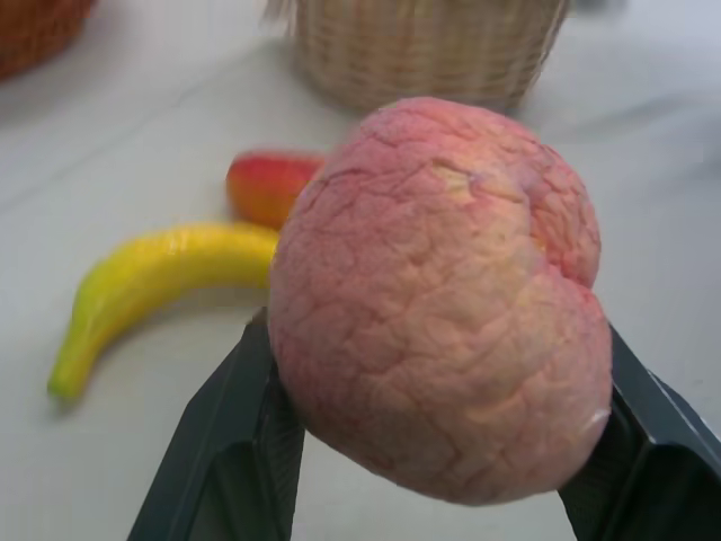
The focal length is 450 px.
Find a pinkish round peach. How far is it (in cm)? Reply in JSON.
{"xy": [439, 327], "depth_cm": 5.4}
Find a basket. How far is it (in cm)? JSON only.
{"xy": [374, 53], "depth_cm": 27.4}
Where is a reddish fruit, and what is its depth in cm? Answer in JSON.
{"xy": [264, 183], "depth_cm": 21.5}
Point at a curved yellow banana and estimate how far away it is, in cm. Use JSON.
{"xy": [156, 267], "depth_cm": 19.2}
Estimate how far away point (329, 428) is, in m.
0.06
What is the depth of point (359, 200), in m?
0.06
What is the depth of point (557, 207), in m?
0.07
